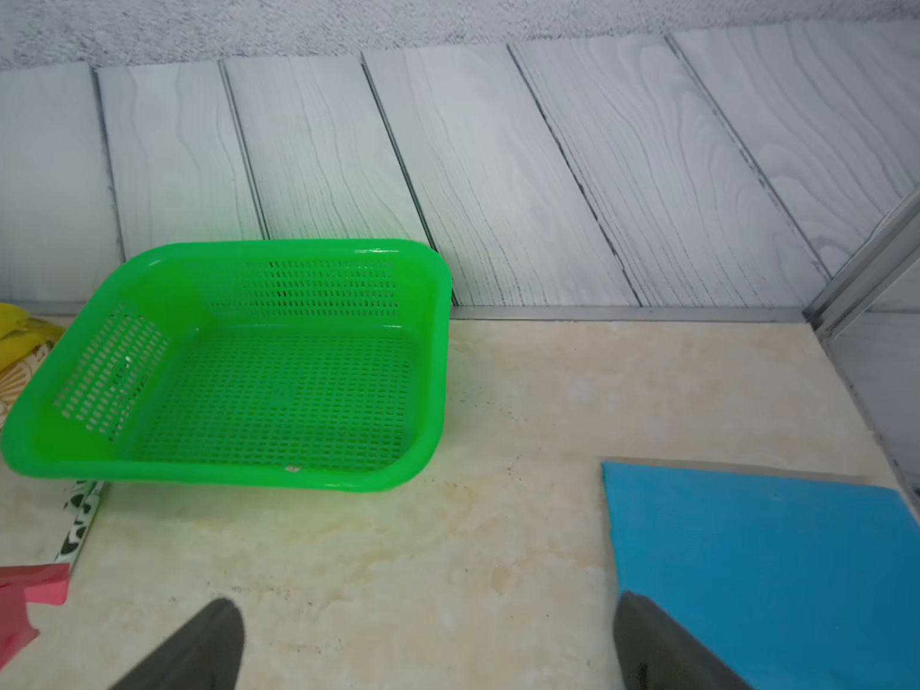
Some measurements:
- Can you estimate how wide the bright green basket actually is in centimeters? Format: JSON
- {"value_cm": 35.5}
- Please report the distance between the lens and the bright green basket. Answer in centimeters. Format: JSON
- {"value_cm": 46.9}
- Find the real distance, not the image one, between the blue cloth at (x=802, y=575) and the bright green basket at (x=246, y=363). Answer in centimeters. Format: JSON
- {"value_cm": 55.0}
